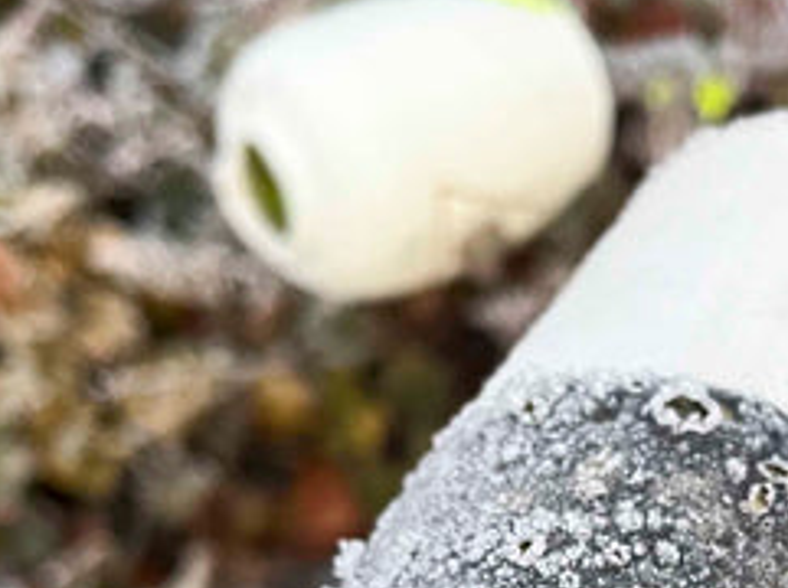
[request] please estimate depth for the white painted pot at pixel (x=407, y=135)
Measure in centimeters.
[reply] 54.2 centimeters
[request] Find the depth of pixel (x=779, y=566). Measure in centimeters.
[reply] 33.5 centimeters
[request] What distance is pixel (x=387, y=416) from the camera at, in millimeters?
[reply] 663 millimeters
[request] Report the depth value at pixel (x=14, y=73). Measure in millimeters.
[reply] 596 millimeters
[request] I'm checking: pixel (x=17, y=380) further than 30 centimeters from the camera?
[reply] yes
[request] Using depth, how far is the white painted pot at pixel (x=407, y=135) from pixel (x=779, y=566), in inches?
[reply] 9.3 inches
